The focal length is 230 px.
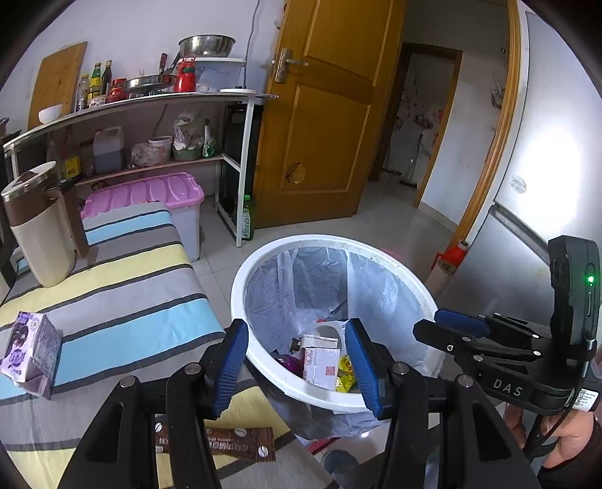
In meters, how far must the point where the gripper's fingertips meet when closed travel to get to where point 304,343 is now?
0.172

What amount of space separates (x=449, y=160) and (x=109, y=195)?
2.675 metres

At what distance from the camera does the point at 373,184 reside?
8.556ft

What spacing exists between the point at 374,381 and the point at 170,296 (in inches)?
8.02

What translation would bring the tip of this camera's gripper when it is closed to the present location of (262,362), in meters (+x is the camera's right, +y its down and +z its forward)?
(-0.027, 0.043, 0.038)

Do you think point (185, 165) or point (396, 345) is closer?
point (396, 345)

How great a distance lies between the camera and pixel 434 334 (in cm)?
14.8

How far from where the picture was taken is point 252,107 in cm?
73.2

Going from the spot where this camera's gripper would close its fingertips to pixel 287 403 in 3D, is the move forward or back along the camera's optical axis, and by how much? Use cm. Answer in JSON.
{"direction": "forward", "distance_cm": 3.6}

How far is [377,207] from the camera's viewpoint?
6.535 feet

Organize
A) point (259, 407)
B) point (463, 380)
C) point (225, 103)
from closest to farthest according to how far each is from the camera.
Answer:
point (463, 380) < point (259, 407) < point (225, 103)

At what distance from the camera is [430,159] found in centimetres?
195.4

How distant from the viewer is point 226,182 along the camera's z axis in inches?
46.10

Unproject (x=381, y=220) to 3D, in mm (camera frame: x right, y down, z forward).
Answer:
(678, -340, 1772)

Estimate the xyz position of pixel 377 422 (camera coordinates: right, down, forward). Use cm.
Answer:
(7.8, 15.7, 17.8)

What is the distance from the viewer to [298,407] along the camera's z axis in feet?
0.544

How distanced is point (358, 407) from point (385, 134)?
3048 mm

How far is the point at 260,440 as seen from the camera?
0.116 metres

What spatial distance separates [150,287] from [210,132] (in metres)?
1.024

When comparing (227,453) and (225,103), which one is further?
(225,103)

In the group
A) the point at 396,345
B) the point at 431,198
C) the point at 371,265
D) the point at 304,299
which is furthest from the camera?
the point at 431,198

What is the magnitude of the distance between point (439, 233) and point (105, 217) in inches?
91.25

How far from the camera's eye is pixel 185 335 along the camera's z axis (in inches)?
6.93

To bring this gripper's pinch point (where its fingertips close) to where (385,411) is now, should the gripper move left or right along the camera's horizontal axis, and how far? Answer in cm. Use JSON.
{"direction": "right", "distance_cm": 3.0}

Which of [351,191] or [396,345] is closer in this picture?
[396,345]

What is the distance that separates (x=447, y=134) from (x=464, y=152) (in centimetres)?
25.1

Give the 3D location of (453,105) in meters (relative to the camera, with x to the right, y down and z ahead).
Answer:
(1.529, -1.553, 1.480)
